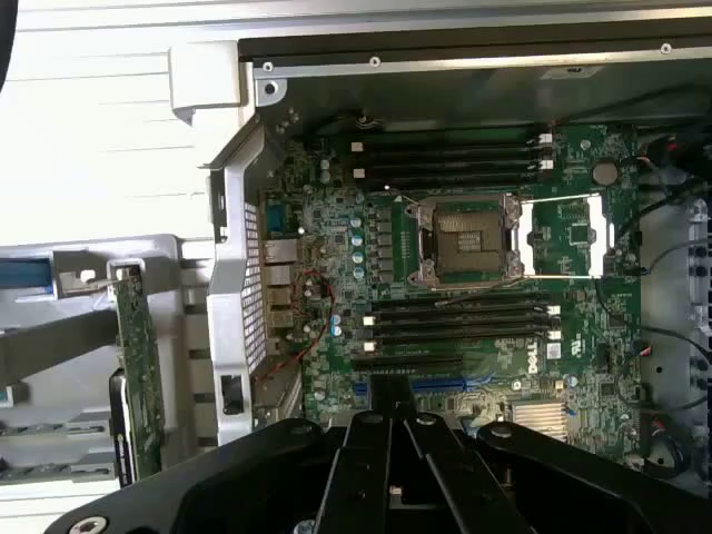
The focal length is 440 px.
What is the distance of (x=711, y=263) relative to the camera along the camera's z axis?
1.170 feet

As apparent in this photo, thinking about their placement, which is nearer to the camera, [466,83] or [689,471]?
[466,83]

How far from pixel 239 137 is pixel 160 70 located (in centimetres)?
21.7

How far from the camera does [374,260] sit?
1.166ft

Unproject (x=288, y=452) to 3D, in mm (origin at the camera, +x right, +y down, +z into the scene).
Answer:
(-15, 39, 95)

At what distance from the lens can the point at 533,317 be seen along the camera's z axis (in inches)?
13.93

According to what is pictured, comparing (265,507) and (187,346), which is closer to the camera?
(265,507)

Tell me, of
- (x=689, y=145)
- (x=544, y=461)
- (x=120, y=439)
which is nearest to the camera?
(x=544, y=461)

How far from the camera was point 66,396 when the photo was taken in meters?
0.375

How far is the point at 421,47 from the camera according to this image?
0.202 meters

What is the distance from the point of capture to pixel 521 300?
35.5 cm

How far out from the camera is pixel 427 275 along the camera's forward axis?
1.153ft

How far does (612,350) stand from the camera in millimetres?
360

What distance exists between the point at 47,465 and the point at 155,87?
338 millimetres

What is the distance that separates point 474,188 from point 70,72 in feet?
1.160

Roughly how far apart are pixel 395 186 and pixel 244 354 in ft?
0.651

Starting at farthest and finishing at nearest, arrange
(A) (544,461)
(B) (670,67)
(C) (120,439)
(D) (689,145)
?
1. (D) (689,145)
2. (C) (120,439)
3. (B) (670,67)
4. (A) (544,461)

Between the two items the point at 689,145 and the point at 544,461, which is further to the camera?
the point at 689,145

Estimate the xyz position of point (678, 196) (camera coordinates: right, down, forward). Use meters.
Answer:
(0.247, -0.058, 0.331)

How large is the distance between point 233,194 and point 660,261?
35.7cm

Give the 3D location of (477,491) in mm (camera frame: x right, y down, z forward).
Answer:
(22, 39, 78)

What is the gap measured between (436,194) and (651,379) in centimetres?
24.9

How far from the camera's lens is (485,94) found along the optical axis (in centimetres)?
27.6
